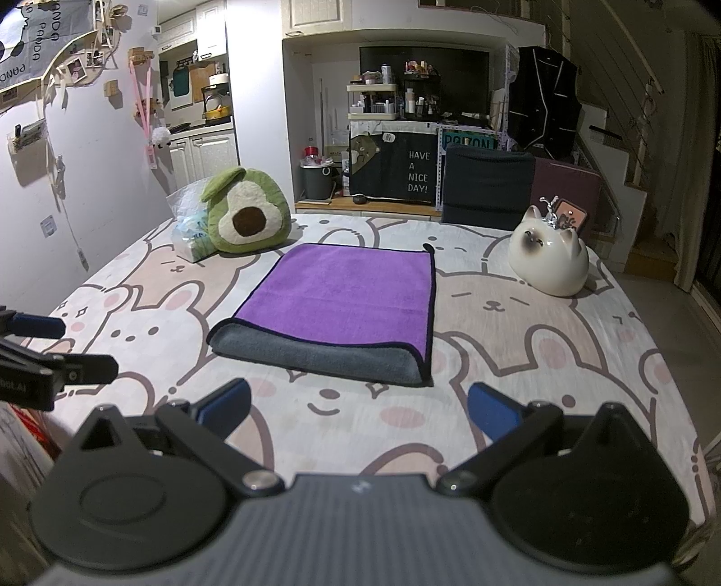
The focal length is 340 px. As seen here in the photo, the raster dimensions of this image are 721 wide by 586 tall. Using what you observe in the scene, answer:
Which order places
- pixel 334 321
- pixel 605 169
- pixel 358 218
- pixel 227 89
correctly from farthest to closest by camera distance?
pixel 227 89 → pixel 605 169 → pixel 358 218 → pixel 334 321

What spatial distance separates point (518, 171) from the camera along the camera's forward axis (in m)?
1.176

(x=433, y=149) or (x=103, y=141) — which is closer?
(x=103, y=141)

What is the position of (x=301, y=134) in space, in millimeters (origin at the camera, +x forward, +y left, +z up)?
(2251, 443, 1280)

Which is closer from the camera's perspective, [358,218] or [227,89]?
[358,218]

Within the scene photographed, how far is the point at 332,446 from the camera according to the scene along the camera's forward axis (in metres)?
0.323

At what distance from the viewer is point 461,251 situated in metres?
0.658

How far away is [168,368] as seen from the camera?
411mm

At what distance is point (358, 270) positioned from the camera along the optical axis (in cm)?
59.8

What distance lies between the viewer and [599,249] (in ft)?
6.593

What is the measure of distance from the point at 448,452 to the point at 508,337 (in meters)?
0.209

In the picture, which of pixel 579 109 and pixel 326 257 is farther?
pixel 579 109

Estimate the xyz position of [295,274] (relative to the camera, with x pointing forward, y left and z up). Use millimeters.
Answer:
(589, 116, 56)

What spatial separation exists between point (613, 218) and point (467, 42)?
5.221ft

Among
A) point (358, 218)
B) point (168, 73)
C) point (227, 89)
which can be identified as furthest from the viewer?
point (168, 73)

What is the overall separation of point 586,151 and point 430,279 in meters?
1.975

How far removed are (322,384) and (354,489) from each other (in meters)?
0.347

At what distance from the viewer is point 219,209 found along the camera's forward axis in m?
0.632

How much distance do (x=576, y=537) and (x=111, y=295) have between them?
76.9cm

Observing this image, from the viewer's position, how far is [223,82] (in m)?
1.958

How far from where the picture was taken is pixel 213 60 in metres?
1.915

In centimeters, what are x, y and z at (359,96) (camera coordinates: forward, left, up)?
(204.5, 0.8, 148.0)

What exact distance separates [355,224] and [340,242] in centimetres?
9.3
